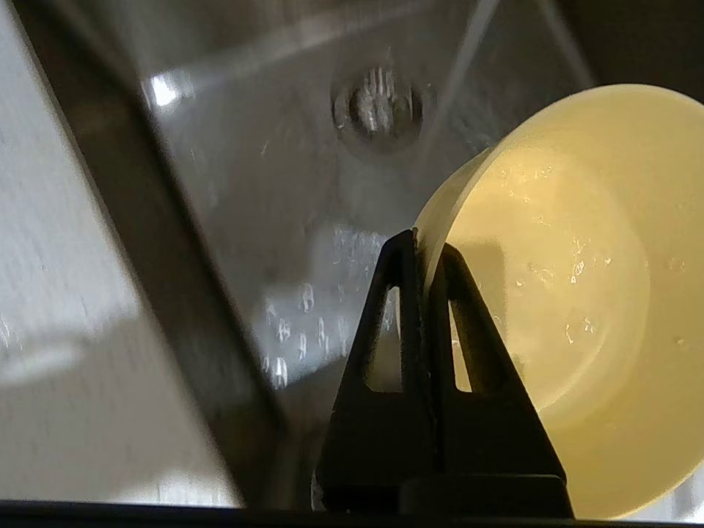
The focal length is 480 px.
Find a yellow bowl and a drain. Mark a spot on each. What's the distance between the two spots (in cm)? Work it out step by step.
Yellow bowl: at (607, 222), depth: about 16.8 cm
Drain: at (376, 103), depth: about 54.1 cm
Gap in the image plane: about 18.7 cm
Depth gap = 54.1 - 16.8 = 37.3 cm
Distance = sqrt(gap in the image plane^2 + depth gap^2) = sqrt(18.7^2 + 37.3^2) = 41.7 cm
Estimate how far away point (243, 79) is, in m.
0.53
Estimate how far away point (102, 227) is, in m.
0.27
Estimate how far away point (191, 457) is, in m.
0.26
